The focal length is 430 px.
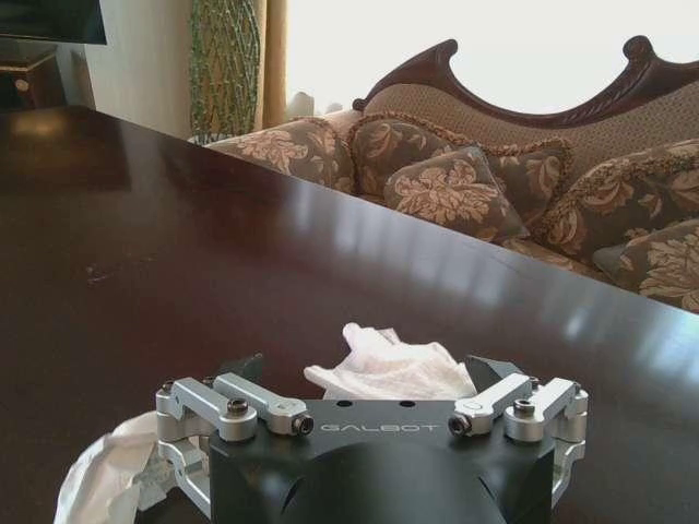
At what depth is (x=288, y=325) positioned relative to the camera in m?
0.256

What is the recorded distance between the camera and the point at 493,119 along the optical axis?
1430mm

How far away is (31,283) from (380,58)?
2203 mm

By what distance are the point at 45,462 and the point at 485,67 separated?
1.626m

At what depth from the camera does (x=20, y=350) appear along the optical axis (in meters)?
0.217

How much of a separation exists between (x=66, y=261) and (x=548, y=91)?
5.038 feet

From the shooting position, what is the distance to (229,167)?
45.9 cm

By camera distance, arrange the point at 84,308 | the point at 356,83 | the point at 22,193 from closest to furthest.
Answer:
the point at 84,308 → the point at 22,193 → the point at 356,83

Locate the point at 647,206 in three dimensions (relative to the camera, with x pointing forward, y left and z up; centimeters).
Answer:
(107.6, -76.9, 14.5)

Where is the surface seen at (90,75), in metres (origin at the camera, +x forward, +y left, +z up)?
(2.110, 1.271, 0.940)

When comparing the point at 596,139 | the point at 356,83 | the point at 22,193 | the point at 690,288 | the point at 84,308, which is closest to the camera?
the point at 84,308

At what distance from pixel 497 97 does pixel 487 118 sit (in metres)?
0.104

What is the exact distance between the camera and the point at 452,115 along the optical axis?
147.3 centimetres

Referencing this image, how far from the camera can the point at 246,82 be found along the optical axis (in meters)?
1.830

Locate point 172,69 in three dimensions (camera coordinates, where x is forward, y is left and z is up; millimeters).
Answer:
(2488, 1014, 1144)

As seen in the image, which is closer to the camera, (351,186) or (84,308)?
(84,308)

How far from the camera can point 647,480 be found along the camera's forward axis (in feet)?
0.630

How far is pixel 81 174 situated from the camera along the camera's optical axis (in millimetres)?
411

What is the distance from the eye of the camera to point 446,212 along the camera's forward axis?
1.156 m

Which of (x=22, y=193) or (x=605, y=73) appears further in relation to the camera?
(x=605, y=73)

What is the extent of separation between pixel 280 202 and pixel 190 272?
0.133 meters

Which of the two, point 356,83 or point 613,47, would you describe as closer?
point 613,47

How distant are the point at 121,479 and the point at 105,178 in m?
0.334
